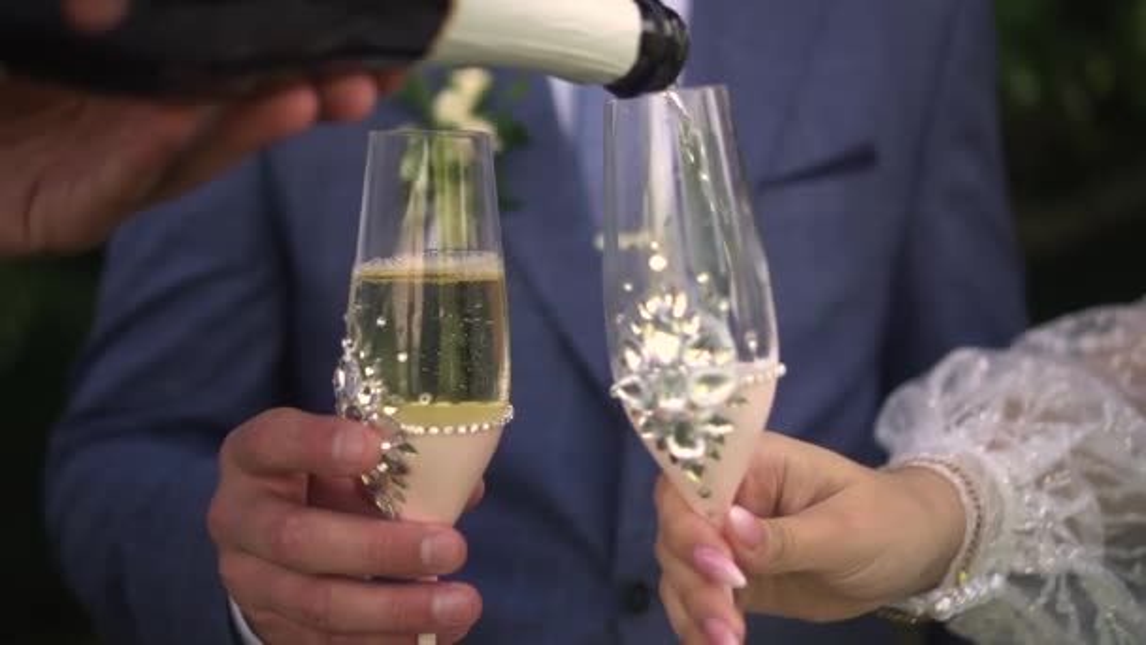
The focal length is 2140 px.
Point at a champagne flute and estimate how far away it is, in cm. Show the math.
Pixel: (687, 291)
Edge pixels: (668, 91), (713, 521)
Apparent span = sqrt((713 - 668)**2 + (521 - 91)**2) = 432 px
Actual span ~ 15.5 cm
Distance = focal length * actual span / apparent span = 2140 * 15.5 / 432 = 76.8 cm
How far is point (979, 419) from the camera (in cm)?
97.4
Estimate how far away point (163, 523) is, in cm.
101.6
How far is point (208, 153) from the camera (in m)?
0.711
